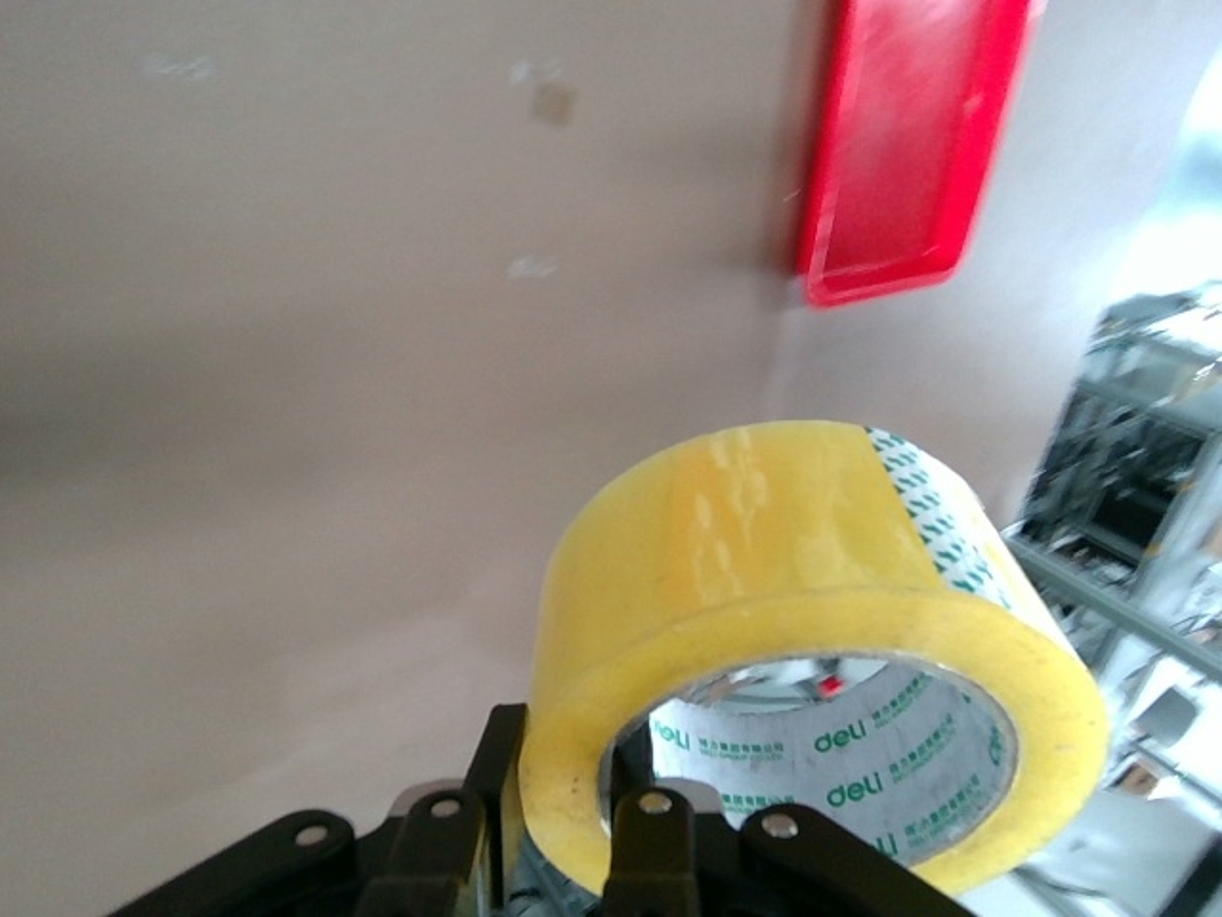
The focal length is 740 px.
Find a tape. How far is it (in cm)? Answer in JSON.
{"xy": [795, 600], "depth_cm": 11.1}
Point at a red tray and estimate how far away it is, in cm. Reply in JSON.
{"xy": [923, 67], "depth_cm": 69.6}
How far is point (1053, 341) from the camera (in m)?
1.15
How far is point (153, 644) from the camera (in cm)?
51.8
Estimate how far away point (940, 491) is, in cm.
13.4
